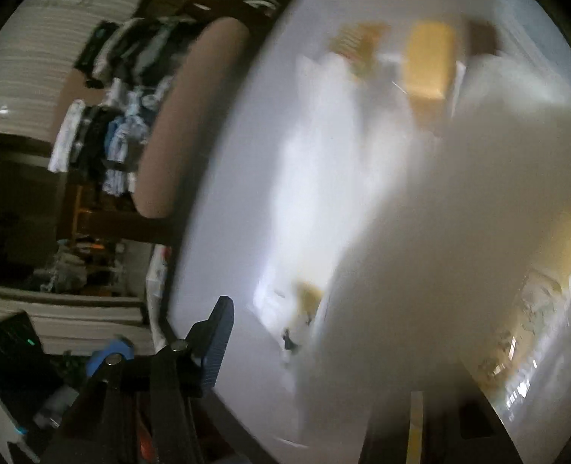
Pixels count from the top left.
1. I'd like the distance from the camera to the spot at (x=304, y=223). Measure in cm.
Looks like 18.3 cm.
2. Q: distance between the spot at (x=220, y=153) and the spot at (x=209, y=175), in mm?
Roughly 18 mm.
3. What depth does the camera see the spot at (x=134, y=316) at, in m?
About 1.449 m.
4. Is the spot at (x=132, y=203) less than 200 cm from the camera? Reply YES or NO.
YES.
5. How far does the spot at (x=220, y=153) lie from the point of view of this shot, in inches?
Close to 6.2 in.
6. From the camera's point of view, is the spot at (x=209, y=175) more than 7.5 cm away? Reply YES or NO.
YES.
